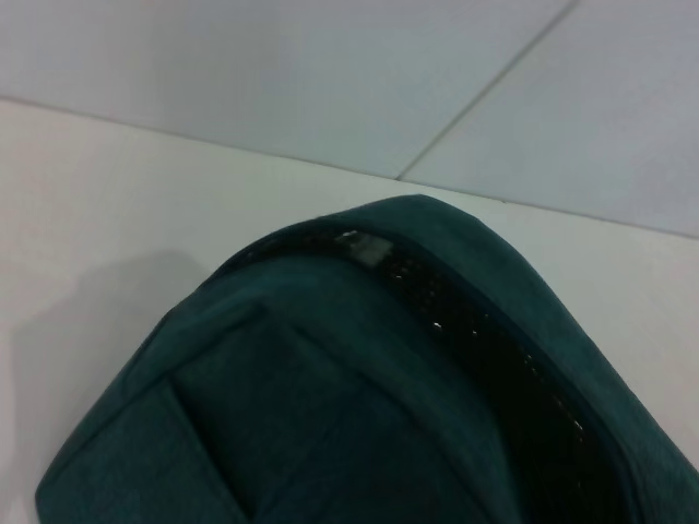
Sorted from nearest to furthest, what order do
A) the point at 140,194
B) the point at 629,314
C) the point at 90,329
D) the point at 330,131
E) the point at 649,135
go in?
the point at 90,329, the point at 140,194, the point at 330,131, the point at 649,135, the point at 629,314

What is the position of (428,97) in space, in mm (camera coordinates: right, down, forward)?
(53, -103, 413)

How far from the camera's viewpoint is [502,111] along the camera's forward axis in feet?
1.436

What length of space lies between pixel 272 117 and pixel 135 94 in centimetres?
7.9

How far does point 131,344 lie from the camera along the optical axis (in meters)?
0.322

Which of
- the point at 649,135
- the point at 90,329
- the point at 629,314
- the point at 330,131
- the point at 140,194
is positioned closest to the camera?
the point at 90,329

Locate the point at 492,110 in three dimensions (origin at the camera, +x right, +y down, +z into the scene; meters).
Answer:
(0.097, -0.100, 0.435)

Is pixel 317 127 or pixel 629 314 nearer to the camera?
pixel 317 127

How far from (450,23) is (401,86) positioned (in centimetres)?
5.0

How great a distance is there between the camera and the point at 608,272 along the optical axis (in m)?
0.593

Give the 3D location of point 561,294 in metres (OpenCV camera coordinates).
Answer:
(0.176, 0.024, 0.538)

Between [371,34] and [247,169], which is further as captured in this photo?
[247,169]

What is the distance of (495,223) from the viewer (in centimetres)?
53.5

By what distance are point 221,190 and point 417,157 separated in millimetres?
145

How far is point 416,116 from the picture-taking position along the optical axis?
427 millimetres

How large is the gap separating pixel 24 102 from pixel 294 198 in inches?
6.40

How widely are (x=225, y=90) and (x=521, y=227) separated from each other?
11.22 inches

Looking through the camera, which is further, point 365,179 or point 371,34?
point 365,179

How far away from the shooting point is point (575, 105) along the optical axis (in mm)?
444

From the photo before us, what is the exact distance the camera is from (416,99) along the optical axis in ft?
1.354

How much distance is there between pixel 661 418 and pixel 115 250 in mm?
431

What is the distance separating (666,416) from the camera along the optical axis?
534mm

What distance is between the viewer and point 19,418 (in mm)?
281
